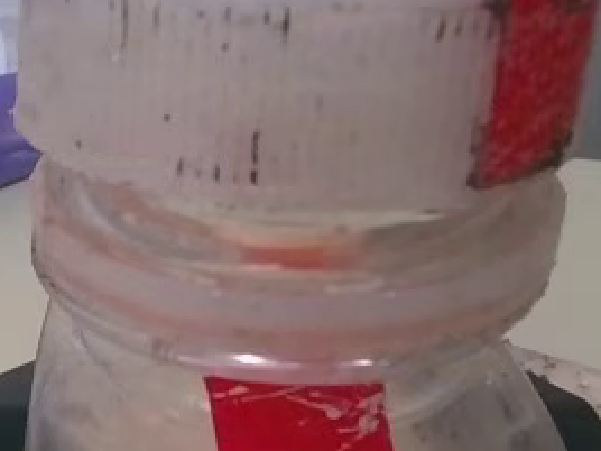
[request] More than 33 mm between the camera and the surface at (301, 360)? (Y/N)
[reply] Y
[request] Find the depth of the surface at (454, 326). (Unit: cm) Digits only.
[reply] 6
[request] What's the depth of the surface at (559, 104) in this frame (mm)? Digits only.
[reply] 64
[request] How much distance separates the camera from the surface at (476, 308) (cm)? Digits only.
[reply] 6
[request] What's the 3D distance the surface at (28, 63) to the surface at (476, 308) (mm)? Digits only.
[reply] 35
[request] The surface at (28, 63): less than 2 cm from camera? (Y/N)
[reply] N
